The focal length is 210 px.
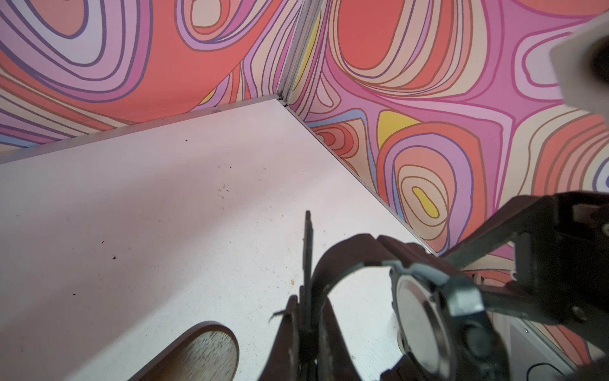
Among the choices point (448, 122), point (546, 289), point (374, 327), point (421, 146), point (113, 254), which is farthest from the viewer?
point (421, 146)

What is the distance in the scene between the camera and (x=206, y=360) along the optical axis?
0.142 metres

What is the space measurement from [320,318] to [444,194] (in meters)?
0.558

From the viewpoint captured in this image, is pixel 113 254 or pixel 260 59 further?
pixel 260 59

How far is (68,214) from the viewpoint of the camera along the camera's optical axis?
28.7 cm

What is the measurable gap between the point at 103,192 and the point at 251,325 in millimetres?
286

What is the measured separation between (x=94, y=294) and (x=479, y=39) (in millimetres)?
677

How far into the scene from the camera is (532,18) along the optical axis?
0.328m

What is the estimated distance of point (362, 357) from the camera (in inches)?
12.92

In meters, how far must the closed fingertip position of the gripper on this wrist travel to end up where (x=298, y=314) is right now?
0.016

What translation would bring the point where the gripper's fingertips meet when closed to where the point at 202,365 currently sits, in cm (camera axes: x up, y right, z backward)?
(-6.0, -6.8, -4.5)

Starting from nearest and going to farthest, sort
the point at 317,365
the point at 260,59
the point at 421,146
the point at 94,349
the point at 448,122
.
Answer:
the point at 317,365 < the point at 94,349 < the point at 448,122 < the point at 421,146 < the point at 260,59

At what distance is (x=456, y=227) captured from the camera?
0.534 m

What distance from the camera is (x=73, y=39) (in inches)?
11.61

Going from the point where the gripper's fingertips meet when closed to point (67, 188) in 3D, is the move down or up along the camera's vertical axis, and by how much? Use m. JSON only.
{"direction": "up", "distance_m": 0.049}

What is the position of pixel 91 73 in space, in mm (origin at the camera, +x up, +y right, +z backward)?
(166, -335, -332)

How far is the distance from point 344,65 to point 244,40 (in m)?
0.253

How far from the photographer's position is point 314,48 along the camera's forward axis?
0.593 m

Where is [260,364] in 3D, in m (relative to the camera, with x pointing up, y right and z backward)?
(-0.215, -0.059, -0.276)

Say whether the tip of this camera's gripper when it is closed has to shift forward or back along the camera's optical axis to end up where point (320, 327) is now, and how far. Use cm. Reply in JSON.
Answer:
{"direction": "back", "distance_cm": 2.3}

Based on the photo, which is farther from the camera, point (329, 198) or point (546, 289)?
point (329, 198)

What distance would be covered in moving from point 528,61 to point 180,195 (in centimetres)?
61.5

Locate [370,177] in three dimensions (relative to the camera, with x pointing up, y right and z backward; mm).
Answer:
(26, 197, -638)

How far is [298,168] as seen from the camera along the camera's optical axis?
1.691 feet

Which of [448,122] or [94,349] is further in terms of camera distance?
[448,122]

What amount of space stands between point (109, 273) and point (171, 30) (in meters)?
0.376

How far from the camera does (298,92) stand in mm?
689
